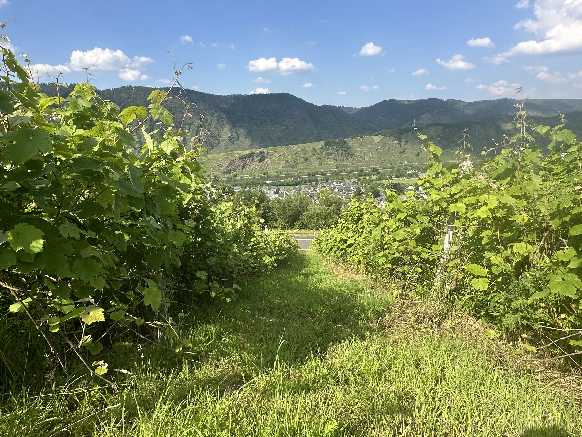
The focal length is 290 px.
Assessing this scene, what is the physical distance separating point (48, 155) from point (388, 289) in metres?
4.50

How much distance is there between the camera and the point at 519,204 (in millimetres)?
2678

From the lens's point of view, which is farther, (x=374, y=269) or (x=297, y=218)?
(x=297, y=218)

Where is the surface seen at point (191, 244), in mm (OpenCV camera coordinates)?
(-1200, 308, 3492)

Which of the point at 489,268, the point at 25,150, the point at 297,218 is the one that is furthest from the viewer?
the point at 297,218

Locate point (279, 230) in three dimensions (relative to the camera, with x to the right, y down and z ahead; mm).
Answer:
(-466, 454, 11352)

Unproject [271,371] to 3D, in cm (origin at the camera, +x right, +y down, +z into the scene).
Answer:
(-15, 121, 230)

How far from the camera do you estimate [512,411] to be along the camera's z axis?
1864 millimetres

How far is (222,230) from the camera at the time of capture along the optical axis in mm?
3953

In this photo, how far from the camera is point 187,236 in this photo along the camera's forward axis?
327cm

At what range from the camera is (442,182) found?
382 cm

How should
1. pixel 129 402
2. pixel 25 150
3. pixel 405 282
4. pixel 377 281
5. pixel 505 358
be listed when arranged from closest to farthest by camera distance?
pixel 25 150
pixel 129 402
pixel 505 358
pixel 405 282
pixel 377 281

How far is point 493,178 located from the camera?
3660mm

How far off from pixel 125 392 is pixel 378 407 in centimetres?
166

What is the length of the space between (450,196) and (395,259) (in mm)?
1369

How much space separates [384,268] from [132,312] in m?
3.88

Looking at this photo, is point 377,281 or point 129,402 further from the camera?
point 377,281

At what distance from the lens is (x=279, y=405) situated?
1907 millimetres

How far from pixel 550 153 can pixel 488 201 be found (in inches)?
110

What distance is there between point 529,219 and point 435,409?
198cm

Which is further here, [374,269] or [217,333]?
[374,269]

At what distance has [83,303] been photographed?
1.93 m

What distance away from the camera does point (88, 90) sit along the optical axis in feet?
6.78
